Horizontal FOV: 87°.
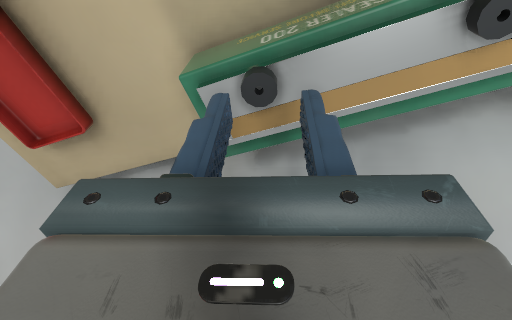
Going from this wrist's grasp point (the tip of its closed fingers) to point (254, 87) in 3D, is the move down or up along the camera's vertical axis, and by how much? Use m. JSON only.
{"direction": "up", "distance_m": 0.020}

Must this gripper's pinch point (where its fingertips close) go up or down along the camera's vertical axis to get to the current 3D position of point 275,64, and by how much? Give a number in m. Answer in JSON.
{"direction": "up", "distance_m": 0.038}

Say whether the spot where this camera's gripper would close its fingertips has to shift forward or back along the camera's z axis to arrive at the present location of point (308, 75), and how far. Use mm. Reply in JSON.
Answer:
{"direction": "forward", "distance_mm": 41}

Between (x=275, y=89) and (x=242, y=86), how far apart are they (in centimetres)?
2.4

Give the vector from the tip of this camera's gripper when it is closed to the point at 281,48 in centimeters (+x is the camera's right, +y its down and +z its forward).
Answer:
(1.3, -5.1, 3.9)

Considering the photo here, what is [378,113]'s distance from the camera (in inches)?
9.01

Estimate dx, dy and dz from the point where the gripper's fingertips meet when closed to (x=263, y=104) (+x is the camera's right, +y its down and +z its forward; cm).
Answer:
(0.0, -1.0, 4.0)

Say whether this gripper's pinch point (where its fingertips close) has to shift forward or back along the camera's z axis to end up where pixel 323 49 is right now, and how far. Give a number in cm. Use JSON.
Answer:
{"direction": "forward", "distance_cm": 2.9}

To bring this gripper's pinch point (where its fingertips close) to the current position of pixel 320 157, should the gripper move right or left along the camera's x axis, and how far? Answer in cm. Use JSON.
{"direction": "right", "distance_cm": 1.9}

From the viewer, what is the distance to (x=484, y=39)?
0.590 feet

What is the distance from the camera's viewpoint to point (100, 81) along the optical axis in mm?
292

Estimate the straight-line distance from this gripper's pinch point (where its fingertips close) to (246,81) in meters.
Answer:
0.040

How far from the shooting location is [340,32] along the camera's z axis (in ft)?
0.627

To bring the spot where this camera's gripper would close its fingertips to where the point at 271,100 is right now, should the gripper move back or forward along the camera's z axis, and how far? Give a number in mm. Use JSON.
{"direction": "forward", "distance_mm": 38}

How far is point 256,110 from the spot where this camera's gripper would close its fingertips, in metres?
0.063

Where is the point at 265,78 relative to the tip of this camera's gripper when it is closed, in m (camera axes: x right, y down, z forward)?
(0.001, -0.025, 0.028)

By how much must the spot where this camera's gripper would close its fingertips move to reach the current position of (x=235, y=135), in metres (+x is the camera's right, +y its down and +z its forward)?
(-0.024, 0.010, 0.078)

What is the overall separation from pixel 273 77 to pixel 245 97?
2.5 centimetres

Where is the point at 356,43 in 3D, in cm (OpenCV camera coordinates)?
(6.9, -8.0, 18.6)

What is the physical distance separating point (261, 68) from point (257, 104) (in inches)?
1.01
